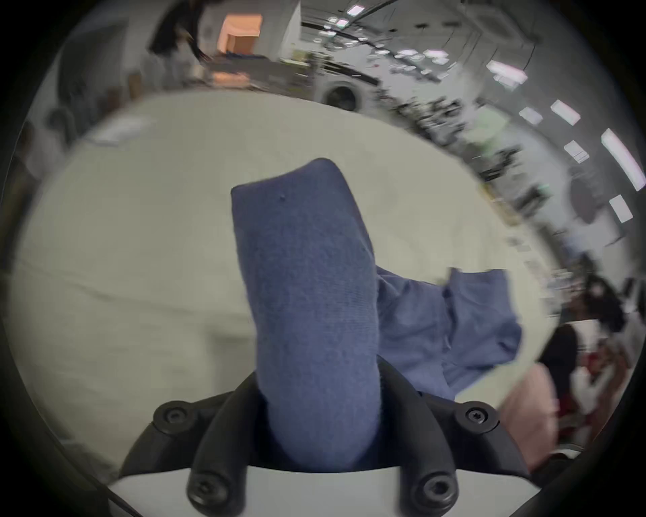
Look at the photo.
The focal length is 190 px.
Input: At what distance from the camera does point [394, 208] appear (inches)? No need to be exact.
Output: 12 in
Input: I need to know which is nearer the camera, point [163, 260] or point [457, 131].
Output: point [163, 260]
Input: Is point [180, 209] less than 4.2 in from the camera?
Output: no
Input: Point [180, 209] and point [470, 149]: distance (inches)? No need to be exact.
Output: 261 in
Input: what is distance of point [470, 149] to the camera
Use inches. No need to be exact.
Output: 153 in
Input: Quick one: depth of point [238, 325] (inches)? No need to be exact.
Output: 6 in
